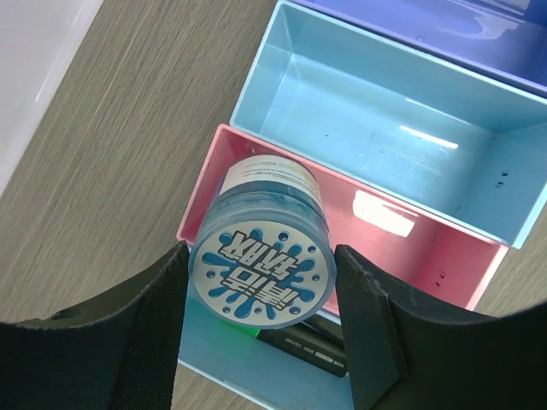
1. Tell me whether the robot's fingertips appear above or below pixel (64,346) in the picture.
above
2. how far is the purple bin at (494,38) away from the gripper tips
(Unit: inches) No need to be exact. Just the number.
9
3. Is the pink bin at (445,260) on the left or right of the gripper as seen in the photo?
right
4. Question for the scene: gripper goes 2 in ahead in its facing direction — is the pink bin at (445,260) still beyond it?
no
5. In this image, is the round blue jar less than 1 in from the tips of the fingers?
yes
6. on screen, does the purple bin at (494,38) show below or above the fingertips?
above
